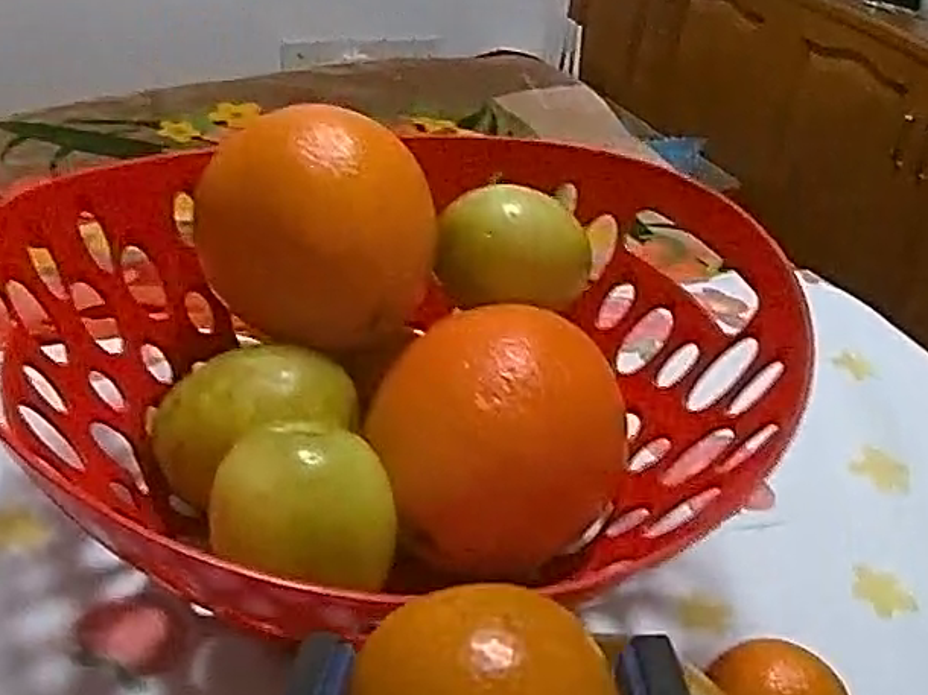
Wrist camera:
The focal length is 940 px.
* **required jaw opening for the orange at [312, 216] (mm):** 78
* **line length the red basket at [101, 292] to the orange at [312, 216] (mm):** 81
